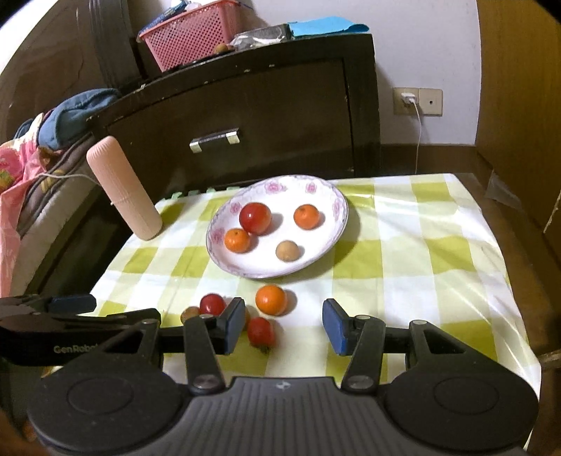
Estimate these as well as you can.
- the green checked cloth or the dark cabinet in front: The green checked cloth
- estimated width of the orange: 3.4 centimeters
- depth at the plate: 34.6 centimeters
